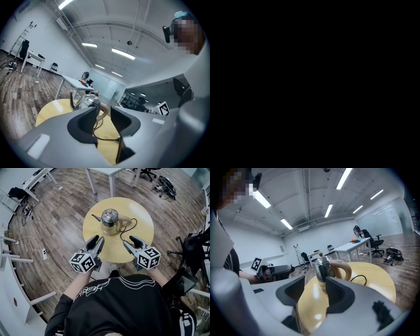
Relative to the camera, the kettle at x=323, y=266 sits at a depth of 0.2 m.
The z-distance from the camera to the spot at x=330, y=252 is 4.5 m.
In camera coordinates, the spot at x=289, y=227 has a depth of 2.8 m.
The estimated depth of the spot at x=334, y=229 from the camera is 4.5 m.
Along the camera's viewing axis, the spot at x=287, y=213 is 2.3 m out.
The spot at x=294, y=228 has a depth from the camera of 3.6 m.
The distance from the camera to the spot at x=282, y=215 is 2.2 m.
